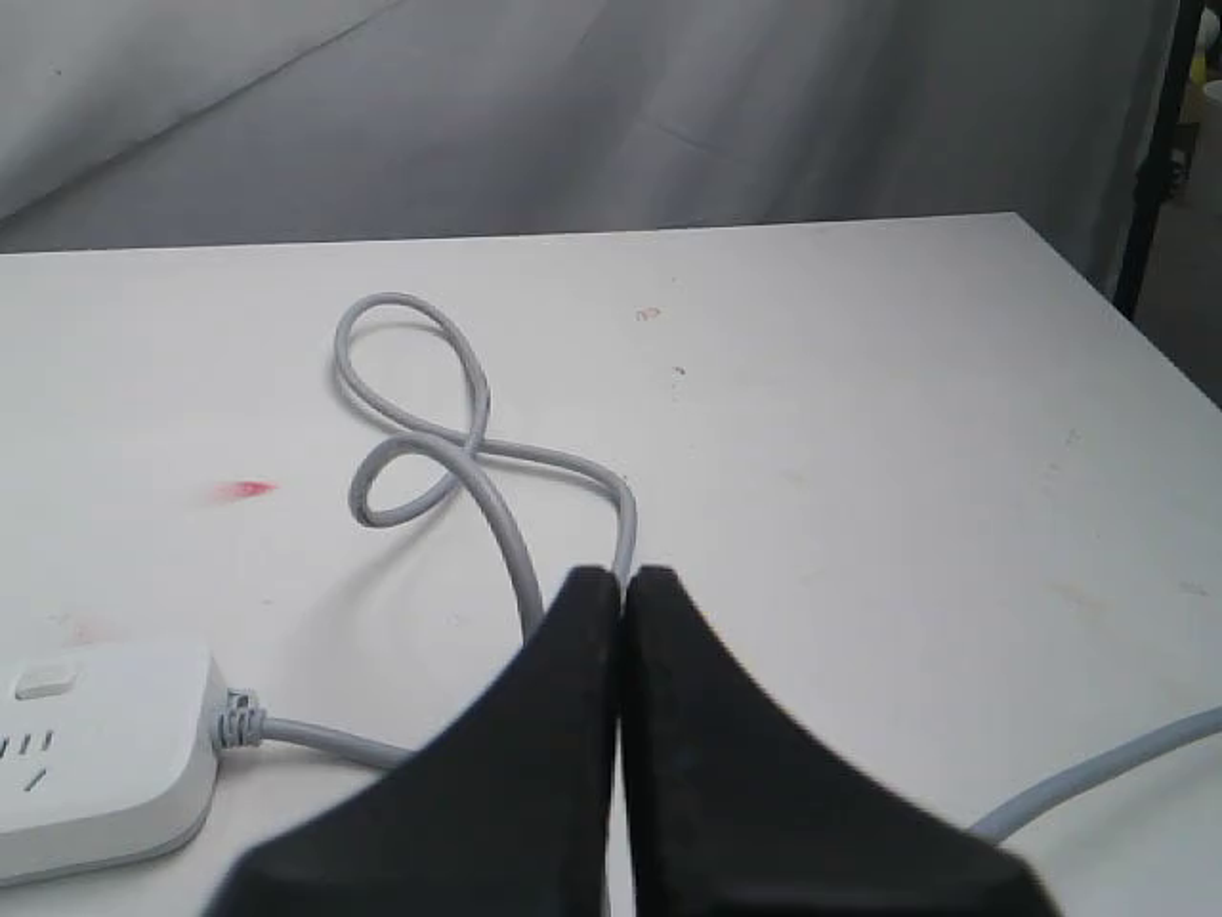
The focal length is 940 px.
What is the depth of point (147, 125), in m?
0.91
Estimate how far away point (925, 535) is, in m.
0.41
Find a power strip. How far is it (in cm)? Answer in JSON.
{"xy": [107, 759], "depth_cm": 27.9}
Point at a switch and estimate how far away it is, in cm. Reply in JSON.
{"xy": [48, 679], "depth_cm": 30.5}
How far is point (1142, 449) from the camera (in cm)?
45.2
